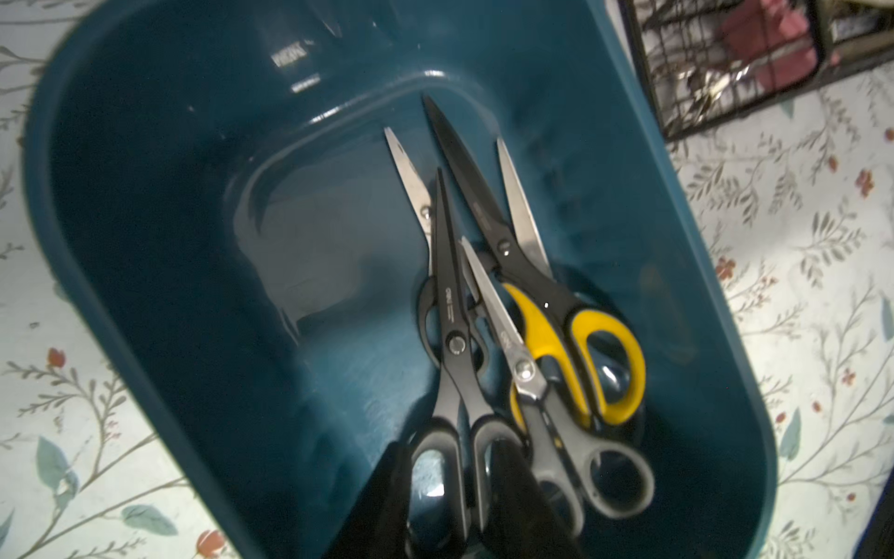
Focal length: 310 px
### In the camera's picture, would you move the gripper up or down to point at the yellow-and-black plastic-handled scissors at pixel column 563, row 321?
up

### Exercise: find the lateral displacement from the fingertips to the dark teal storage box at pixel column 227, row 228. [centimetres] Leave out the unit. Use signs: + is right.
-9.2

### Estimate the left/right move needed to align the gripper with the yellow-and-black plastic-handled scissors at pixel column 563, row 321. [centimetres] Leave out the unit. Positive means right.
5.1

